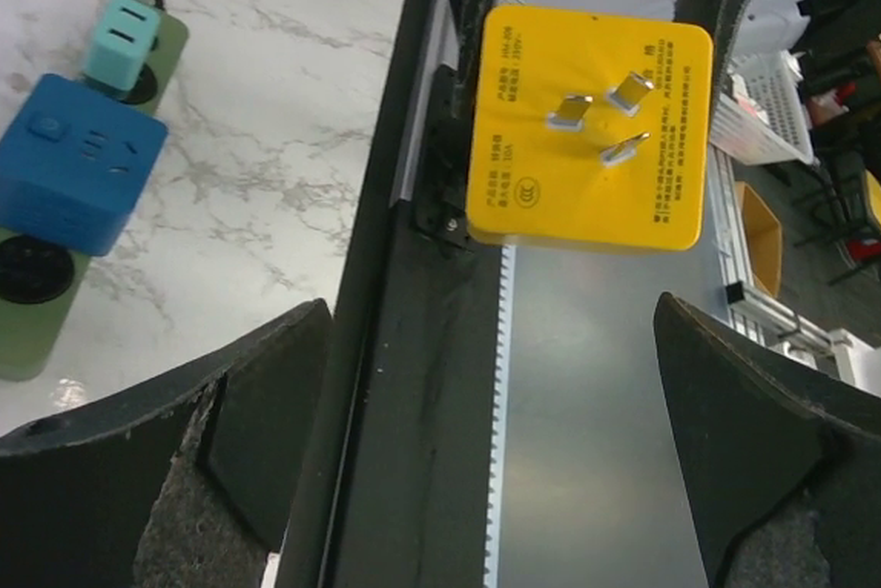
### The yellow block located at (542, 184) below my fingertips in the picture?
no

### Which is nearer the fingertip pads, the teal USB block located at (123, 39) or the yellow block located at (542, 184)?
the yellow block

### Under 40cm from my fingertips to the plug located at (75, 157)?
yes

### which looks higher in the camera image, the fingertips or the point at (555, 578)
the fingertips

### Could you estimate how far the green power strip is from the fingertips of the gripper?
27.6cm

